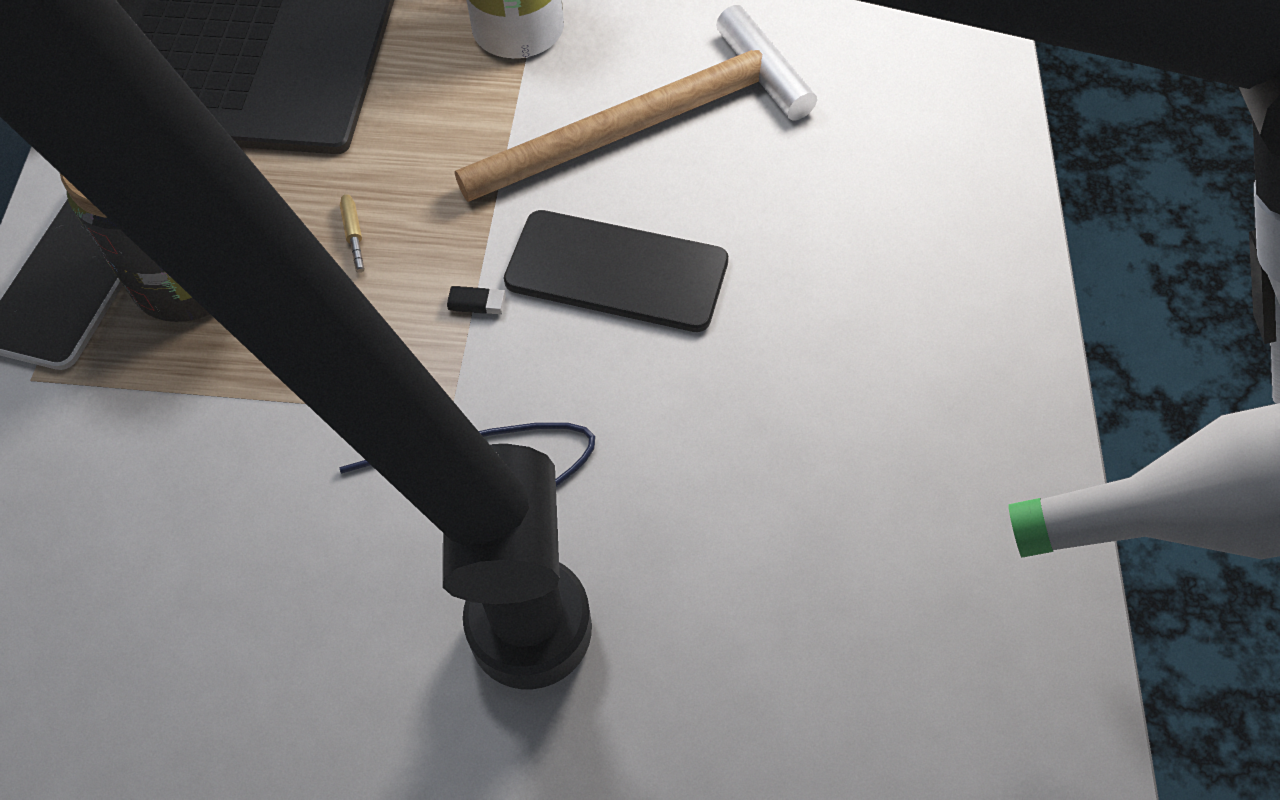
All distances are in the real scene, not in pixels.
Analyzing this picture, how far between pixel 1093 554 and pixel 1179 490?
14.7 centimetres

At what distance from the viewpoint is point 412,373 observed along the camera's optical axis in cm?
46.6

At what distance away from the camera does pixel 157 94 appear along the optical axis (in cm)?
32.8

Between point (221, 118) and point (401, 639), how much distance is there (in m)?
0.453

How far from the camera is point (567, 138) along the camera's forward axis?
2.953ft

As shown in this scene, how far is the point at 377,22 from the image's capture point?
98.4 cm

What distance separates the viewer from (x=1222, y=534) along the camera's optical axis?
606mm

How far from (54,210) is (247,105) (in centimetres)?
16.4

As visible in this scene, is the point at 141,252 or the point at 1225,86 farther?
the point at 1225,86

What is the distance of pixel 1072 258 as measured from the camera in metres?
1.929

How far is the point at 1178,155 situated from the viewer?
2.032m

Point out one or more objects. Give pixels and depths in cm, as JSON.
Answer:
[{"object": "plug", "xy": [352, 229], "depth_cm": 87.7}]

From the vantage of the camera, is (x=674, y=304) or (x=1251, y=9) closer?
(x=1251, y=9)

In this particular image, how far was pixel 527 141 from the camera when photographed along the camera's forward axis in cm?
90.0

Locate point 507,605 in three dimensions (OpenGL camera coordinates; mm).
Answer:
(-70, -108, -634)

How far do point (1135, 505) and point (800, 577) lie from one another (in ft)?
0.676

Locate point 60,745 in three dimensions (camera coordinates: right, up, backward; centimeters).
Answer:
(-33.9, -20.2, -70.4)

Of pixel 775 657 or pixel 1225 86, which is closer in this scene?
pixel 775 657
